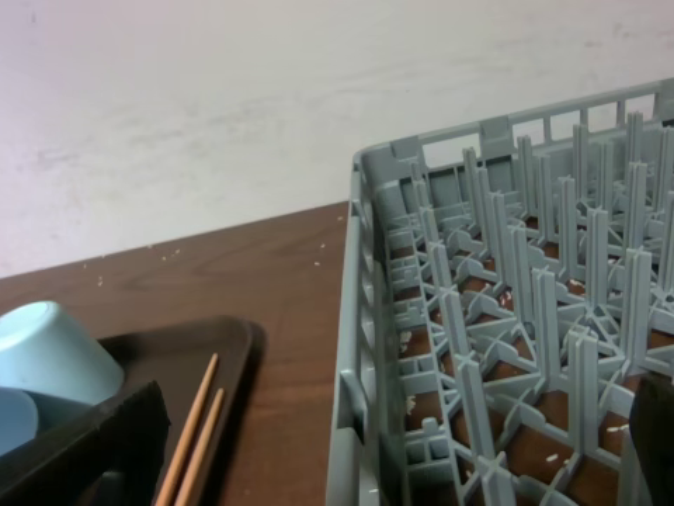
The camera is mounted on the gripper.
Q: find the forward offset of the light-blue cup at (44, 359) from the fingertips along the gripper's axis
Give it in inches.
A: 7.5 in ahead.
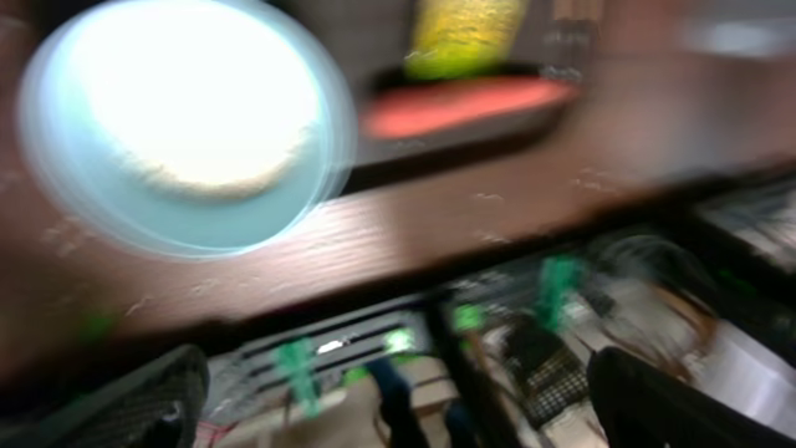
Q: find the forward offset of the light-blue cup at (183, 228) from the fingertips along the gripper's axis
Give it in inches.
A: 4.7 in ahead.
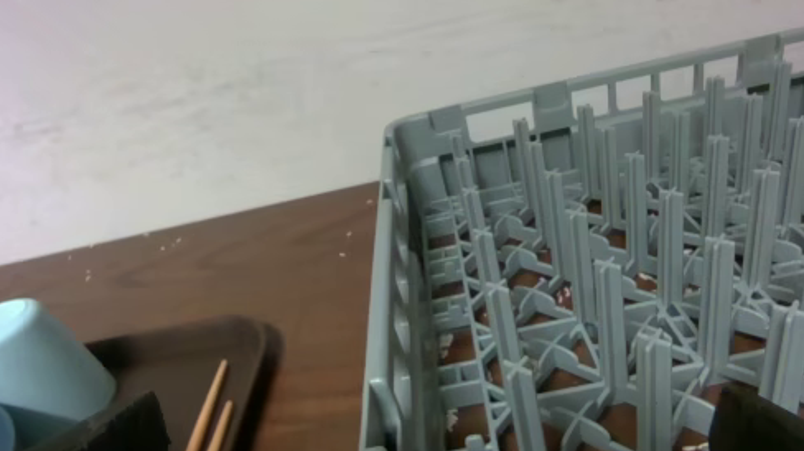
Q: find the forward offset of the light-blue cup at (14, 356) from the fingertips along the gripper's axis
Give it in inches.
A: 7.5 in ahead.
